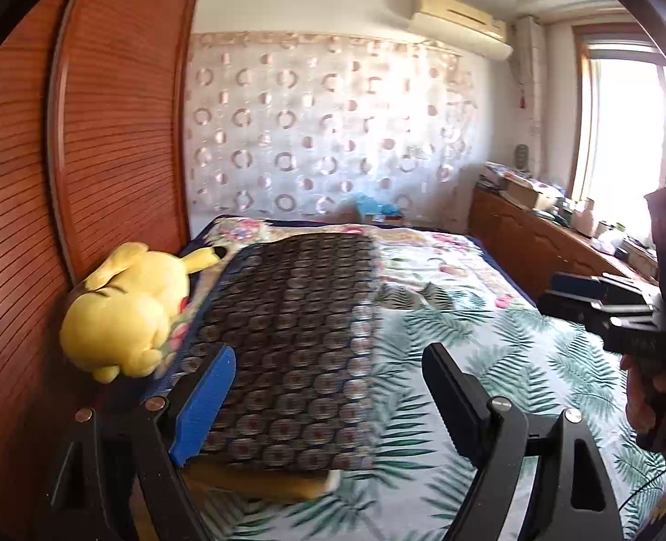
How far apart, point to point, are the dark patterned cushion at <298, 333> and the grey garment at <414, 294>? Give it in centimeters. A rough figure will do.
68
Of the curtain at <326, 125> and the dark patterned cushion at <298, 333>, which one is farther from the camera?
curtain
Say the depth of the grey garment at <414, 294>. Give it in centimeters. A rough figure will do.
83
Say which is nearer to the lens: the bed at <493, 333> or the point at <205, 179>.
bed at <493, 333>
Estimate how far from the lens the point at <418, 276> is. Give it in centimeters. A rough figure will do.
108
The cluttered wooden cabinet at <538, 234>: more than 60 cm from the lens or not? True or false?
True.
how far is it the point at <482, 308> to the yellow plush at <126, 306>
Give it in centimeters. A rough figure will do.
102
